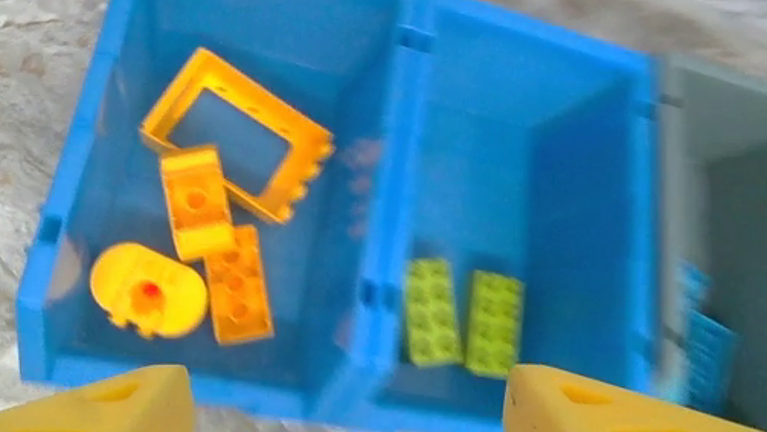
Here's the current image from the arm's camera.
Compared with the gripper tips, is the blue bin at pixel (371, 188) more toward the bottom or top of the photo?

top

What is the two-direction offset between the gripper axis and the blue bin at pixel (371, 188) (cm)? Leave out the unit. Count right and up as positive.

[1.2, -6.3]

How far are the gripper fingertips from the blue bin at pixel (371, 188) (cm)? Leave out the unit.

20.7

